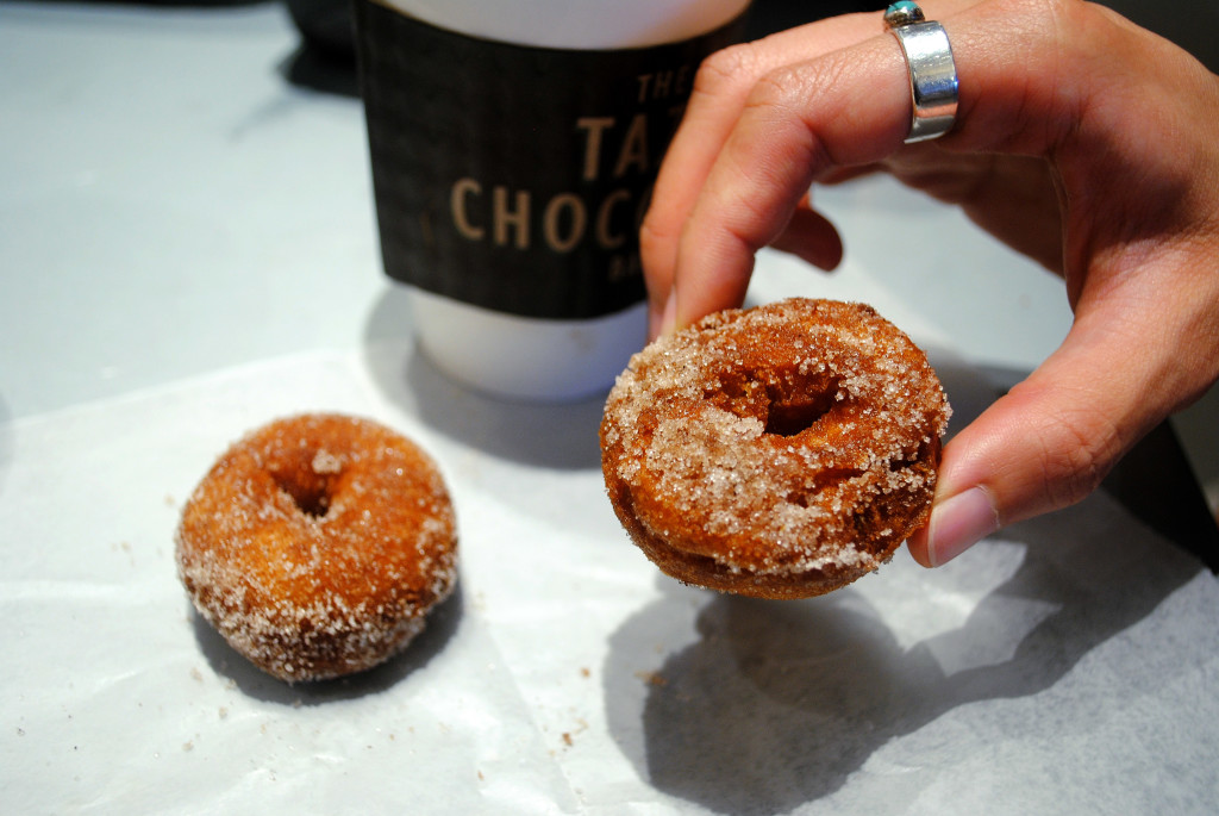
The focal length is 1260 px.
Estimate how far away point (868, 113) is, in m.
0.237
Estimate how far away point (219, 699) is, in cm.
25.2
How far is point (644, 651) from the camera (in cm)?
27.1
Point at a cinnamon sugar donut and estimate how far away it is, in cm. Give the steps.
Pixel: (774, 448)
Edge pixels: (606, 481), (948, 411)
Apparent size = sqrt((948 - 606)**2 + (481 - 411)**2) = 349 px
Real size ~ 5.9 cm
Distance = focal length * real size / apparent size = 1260 * 5.9 / 349 = 21.3 cm
